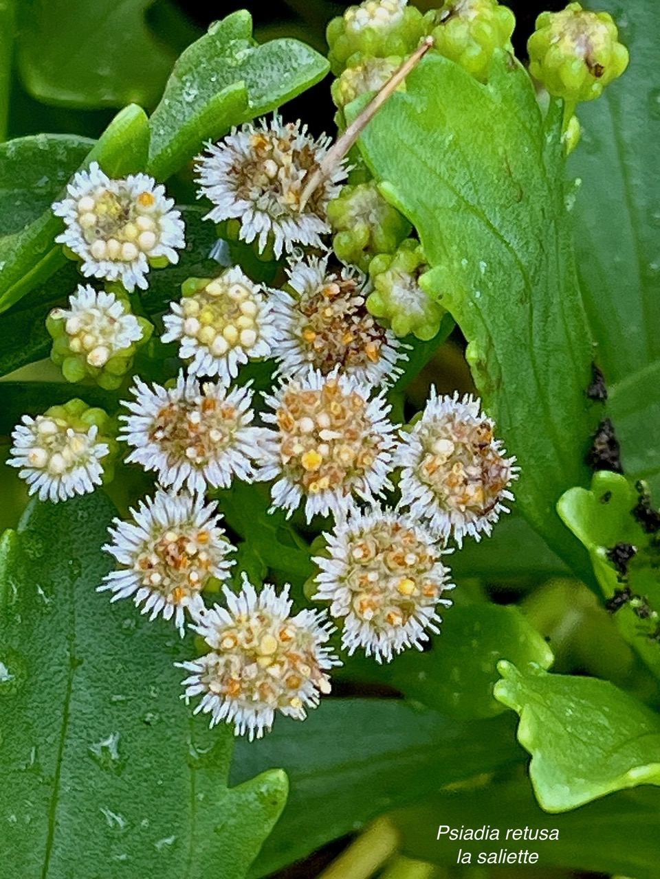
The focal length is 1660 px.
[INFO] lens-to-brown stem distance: 85 mm.
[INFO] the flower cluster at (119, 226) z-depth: 85 mm.
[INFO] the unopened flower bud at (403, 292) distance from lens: 86 mm.
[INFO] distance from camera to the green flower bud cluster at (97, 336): 85 mm.
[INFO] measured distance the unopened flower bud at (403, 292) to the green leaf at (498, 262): 7 mm.
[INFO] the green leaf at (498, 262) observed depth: 90 mm.
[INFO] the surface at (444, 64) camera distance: 87 mm.
